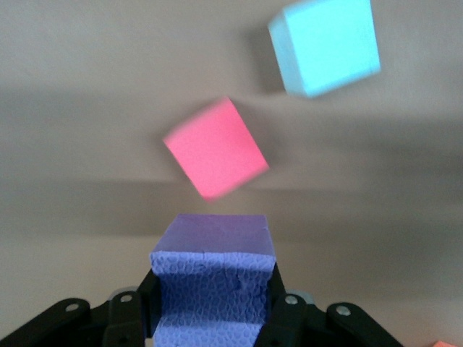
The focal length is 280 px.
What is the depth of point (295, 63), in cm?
20.3
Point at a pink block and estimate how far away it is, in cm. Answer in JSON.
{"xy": [214, 147], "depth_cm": 21.4}
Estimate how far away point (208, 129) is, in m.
0.209
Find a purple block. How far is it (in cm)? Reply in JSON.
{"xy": [213, 262], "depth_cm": 13.2}
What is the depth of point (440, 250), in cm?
33.5
